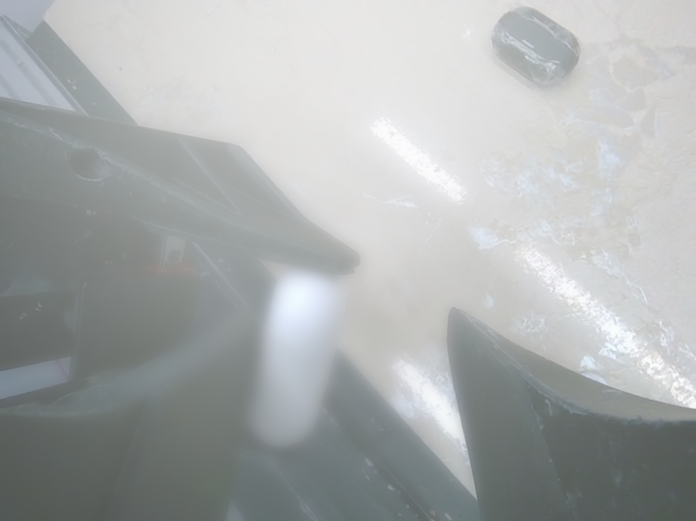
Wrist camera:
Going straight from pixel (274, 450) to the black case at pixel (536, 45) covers 31.0 cm.
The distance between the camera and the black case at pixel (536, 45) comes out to 30.1 cm.
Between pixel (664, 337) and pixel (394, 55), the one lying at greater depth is pixel (394, 55).
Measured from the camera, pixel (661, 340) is 27.9 cm away.
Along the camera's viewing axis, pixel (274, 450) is 15.0 cm out.
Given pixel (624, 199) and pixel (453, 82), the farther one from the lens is pixel (453, 82).
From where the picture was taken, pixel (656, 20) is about 30.2 cm away.
